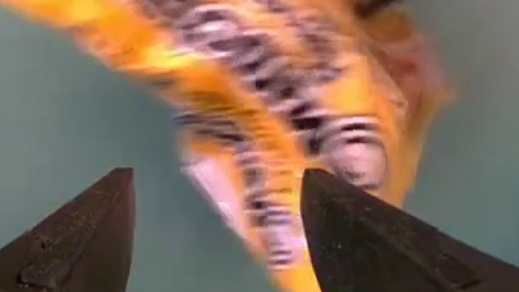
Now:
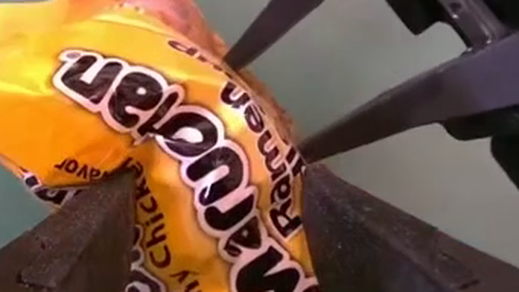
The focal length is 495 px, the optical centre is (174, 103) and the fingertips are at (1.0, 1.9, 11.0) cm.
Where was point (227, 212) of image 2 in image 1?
[268, 78]
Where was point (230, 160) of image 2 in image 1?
[255, 39]
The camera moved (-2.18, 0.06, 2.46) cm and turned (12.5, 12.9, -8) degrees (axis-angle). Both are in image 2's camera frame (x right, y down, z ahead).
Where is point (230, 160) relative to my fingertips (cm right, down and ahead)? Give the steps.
In image 1: (255, 39)
Lens distortion: small
Corrected for the turn = (255, 39) rotated by (-12.5, -12.9, 8) degrees = (143, 152)
Disparity in x = 143 - 230 = -87 px
Pixels from centre = 143 - 174 = -31 px
Depth = (focal length * move right - pixels from centre * move ahead) / disparity = (495 * (-2.18) - (-31) * 2.46) / (-87) = (-1079.1 - (-76.26)) / (-87) = -1002.84 / (-87) = 11.5 cm
Right of the camera = (x - centre x) * depth / focal length = (230 - 174) * 11.5 / 495 = 1.3 cm
Down from the camera = (y - centre y) * depth / focal length = (160 - 103) * 11.5 / 495 = 1.3 cm
Offset = (right, down, depth) - fingertips = (1.3, 1.3, 11.5) - (1.0, 1.9, 11.0) = (0.3, -0.6, 0.5) cm
Between the fingers? maybe
